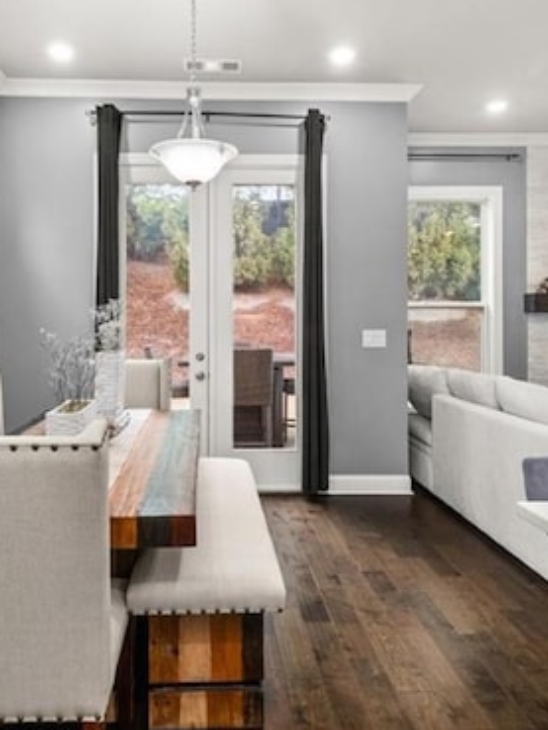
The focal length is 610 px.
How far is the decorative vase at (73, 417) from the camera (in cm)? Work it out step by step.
Edges: (44, 417), (96, 417)
Physical span ~ 19.5 cm
Apparent span = 96 - 44 = 52 px
Depth = focal length * physical span / apparent span = 610 * 19.5 / 52 = 228.8 cm
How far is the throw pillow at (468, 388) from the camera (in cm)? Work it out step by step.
Edges: (445, 380), (495, 392)
Physical span ~ 31.6 cm
Apparent span = sqrt((495 - 445)**2 + (392 - 380)**2) = 51 px
Depth = focal length * physical span / apparent span = 610 * 31.6 / 51 = 378.0 cm
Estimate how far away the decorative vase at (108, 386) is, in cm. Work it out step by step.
Edges: (111, 350), (110, 421)
Physical span ~ 31.9 cm
Apparent span = sqrt((111 - 110)**2 + (421 - 350)**2) = 71 px
Depth = focal length * physical span / apparent span = 610 * 31.9 / 71 = 274.1 cm
